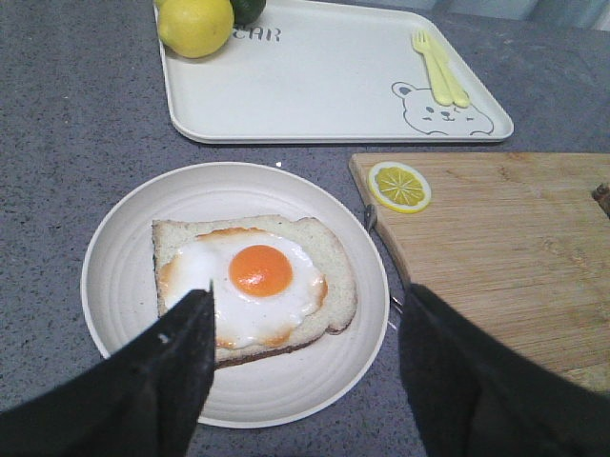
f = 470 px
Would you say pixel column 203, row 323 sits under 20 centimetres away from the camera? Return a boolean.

true

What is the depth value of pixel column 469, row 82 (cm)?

Somewhere near 58.9 centimetres.

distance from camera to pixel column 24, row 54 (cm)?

It's about 43.5 centimetres away.

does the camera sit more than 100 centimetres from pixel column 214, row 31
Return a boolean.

false

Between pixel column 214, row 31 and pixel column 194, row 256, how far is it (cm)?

Somewhere around 26.4 centimetres.

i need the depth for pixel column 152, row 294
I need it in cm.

The camera is 30.6 centimetres from pixel column 152, row 294.

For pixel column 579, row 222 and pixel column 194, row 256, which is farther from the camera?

That's pixel column 579, row 222.

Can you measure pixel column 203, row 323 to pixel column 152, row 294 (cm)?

roughly 22.1 centimetres

